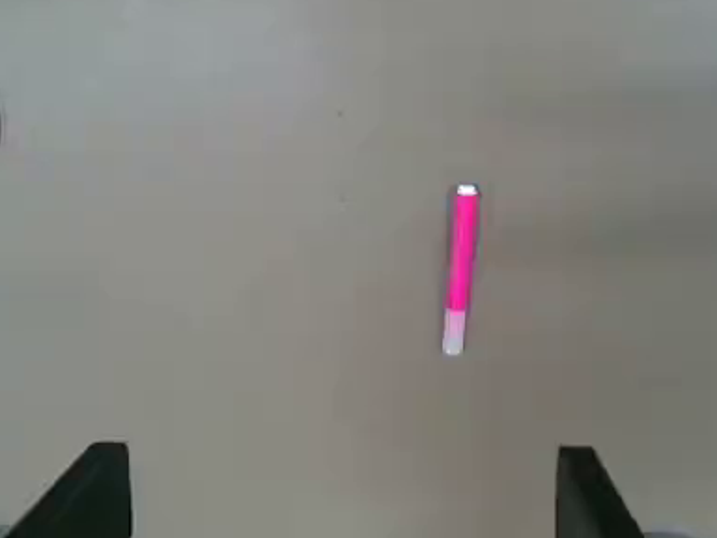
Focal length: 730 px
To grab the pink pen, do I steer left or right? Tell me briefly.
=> Right!
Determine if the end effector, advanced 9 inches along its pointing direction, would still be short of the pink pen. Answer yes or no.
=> yes
